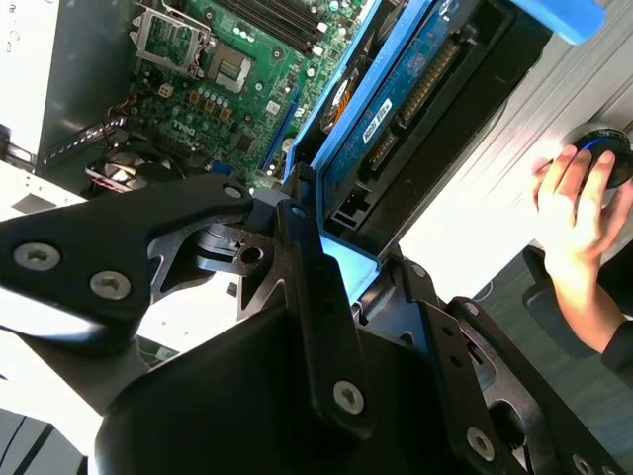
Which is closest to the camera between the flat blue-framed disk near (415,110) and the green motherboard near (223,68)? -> The flat blue-framed disk
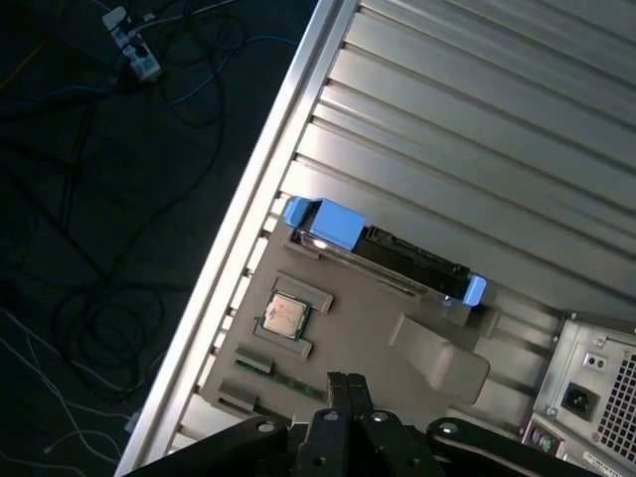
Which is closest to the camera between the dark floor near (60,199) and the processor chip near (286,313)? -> The processor chip
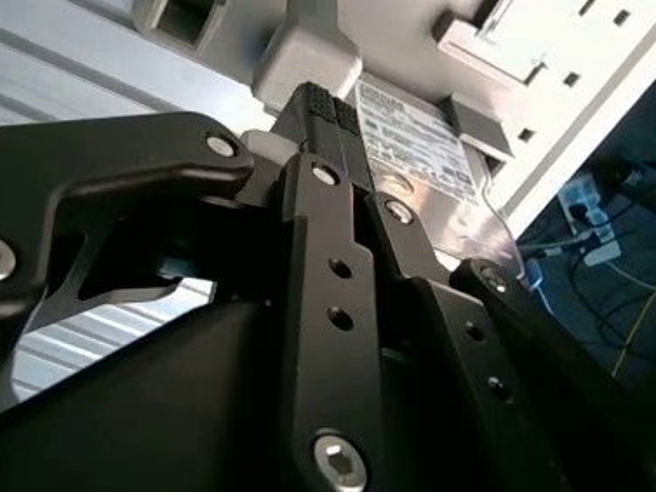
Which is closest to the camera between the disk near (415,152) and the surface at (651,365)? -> The disk near (415,152)
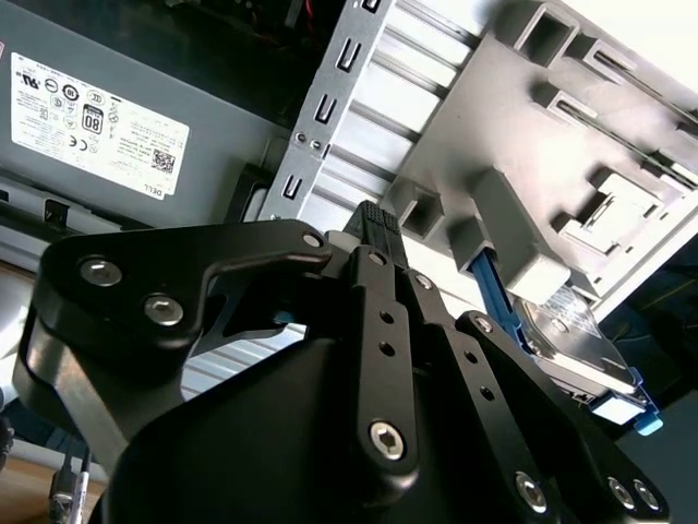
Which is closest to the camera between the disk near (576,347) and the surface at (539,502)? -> The surface at (539,502)
